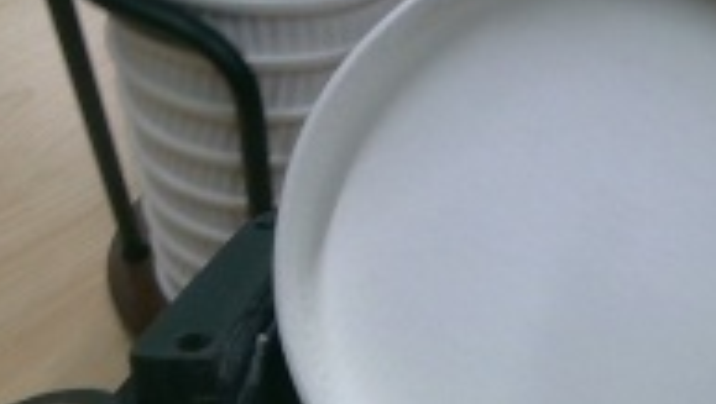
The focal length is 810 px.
Prompt: What's the depth to the spot at pixel (506, 83), in inches? Tell me briefly.
Response: Somewhere near 2.9 inches.

Prompt: Which sits in front relative to the camera, the spot at pixel (228, 198) or the spot at pixel (517, 272)? Tell me briefly.
Response: It's the spot at pixel (517, 272).

Prompt: Tell me the distance between the spot at pixel (658, 209) and the spot at pixel (506, 83). Measure in inches. Tell me briefly.
Response: About 0.7 inches, straight-line.

